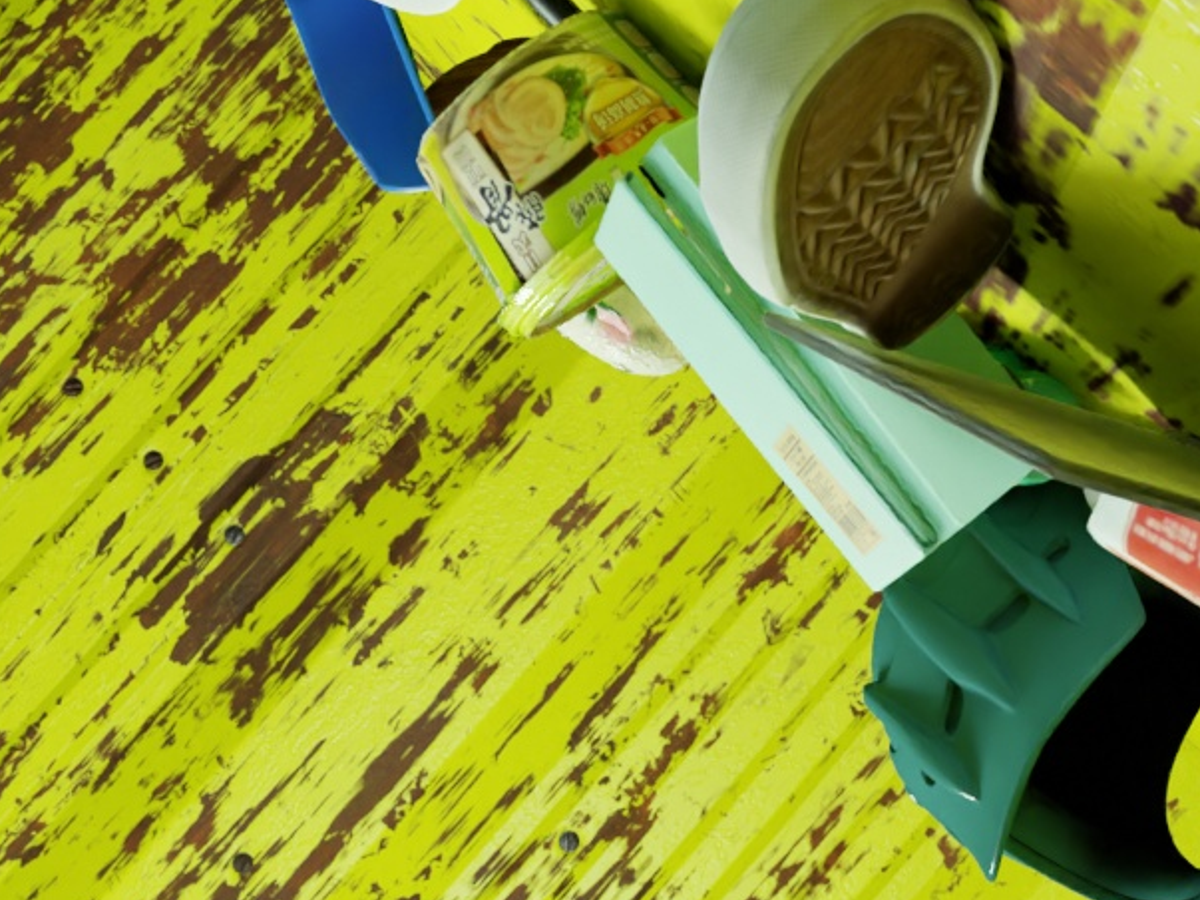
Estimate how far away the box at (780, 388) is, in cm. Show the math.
Edges: (661, 138), (973, 523)
Physical size ~ 19.5 cm
Apparent size = sqrt((973 - 661)**2 + (523 - 138)**2) = 496 px
Focal length ~ 1830 px
Distance from the camera = focal length * physical size / apparent size = 1830 * 19.5 / 496 = 71.9 cm
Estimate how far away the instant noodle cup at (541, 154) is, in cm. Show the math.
Edges: (450, 221), (691, 93)
Physical size ~ 12.5 cm
Apparent size = sqrt((691 - 450)**2 + (221 - 93)**2) = 273 px
Distance from the camera = focal length * physical size / apparent size = 1830 * 12.5 / 273 = 83.8 cm
